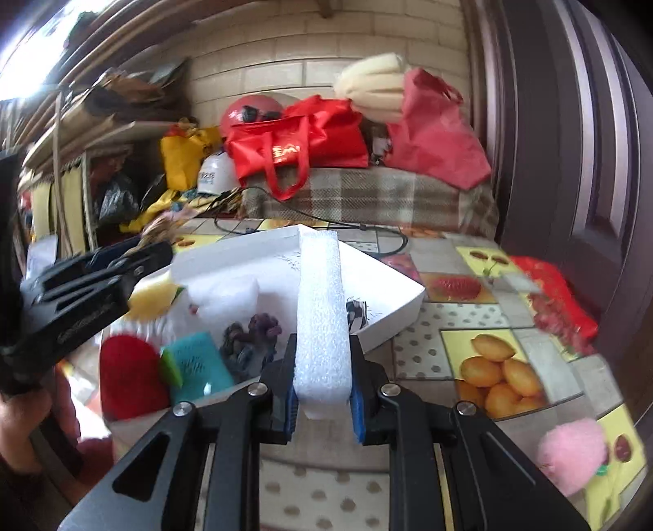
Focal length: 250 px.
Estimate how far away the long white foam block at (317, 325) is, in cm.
9.8
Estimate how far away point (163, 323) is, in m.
0.19
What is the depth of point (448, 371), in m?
0.20
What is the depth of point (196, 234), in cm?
51.6
